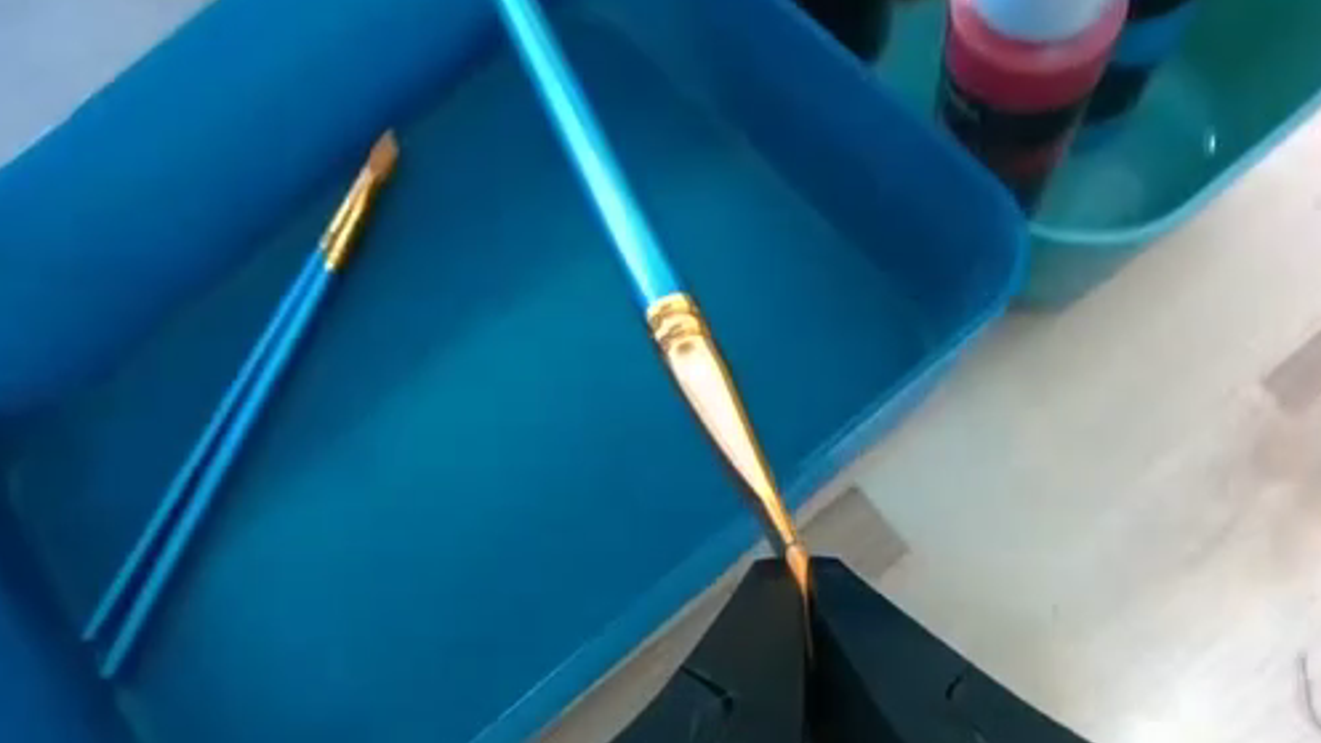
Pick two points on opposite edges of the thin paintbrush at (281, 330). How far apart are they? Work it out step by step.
Real size ≈ 15.5 cm
Endpoints: (136, 590), (392, 135)
Size in pixels = √((392 − 136)² + (590 − 135)²) = 522 px
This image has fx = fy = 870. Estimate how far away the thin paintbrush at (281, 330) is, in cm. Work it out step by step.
Depth = focal length × real size / size in pixels = 870 × 15.5 / 522 = 25.8 cm
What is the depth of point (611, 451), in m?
0.240
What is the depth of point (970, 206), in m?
0.182
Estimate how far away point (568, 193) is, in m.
0.260
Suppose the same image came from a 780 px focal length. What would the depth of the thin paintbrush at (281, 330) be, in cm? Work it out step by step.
Depth = focal length × real size / size in pixels = 780 × 15.5 / 522 = 23.2 cm
